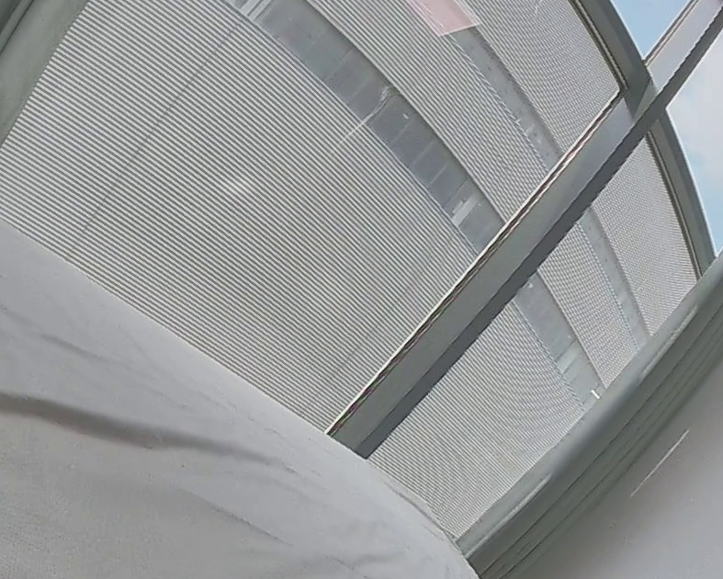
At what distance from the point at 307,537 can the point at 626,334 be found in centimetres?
170.8

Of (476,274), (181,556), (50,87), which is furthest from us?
(476,274)

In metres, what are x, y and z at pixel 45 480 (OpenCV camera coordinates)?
(-0.266, 0.149, 0.321)

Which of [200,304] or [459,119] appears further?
[459,119]

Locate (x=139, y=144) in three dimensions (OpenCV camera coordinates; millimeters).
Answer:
(-513, -379, 1111)

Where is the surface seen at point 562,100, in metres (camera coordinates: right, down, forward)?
(0.674, -0.649, 1.625)

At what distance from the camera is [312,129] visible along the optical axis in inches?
51.13

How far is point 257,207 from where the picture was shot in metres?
1.280

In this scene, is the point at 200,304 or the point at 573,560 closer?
the point at 200,304

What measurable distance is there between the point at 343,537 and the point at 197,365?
0.495m

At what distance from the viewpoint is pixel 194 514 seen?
0.450 metres

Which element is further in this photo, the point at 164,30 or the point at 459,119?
the point at 459,119

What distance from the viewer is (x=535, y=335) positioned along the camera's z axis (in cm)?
166.7

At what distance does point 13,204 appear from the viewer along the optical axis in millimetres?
989

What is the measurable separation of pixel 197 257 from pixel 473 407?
3.368 ft

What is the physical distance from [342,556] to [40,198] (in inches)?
41.50

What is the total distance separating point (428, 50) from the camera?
1.384m

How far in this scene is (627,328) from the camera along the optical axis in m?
1.876

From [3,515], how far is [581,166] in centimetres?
177.5

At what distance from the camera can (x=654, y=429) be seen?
1.917 m

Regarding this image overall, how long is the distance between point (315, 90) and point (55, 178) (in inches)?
26.91

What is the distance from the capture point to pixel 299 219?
1340 mm

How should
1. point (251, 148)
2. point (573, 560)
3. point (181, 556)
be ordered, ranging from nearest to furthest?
1. point (181, 556)
2. point (251, 148)
3. point (573, 560)
